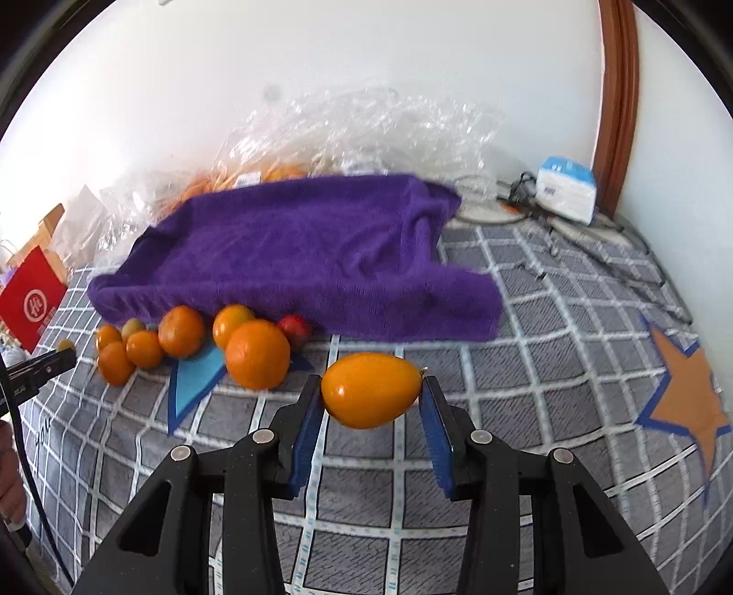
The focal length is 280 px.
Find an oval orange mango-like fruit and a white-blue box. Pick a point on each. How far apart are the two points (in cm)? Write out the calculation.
Oval orange mango-like fruit: at (370, 396), depth ≈ 10.1 cm
White-blue box: at (566, 188), depth ≈ 28.5 cm
Offset across the image ≈ 32.5 cm
Depth offset = 28.5 - 10.1 = 18.4 cm
Straight-line distance = sqrt(offset across the image^2 + depth offset^2) = sqrt(32.5^2 + 18.4^2) = 37.3 cm
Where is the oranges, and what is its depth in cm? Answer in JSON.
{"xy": [258, 353], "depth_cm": 14.7}
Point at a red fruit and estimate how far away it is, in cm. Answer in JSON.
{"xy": [296, 327], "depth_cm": 17.7}
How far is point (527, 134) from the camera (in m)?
0.372
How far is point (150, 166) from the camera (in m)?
0.430
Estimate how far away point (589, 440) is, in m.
0.115
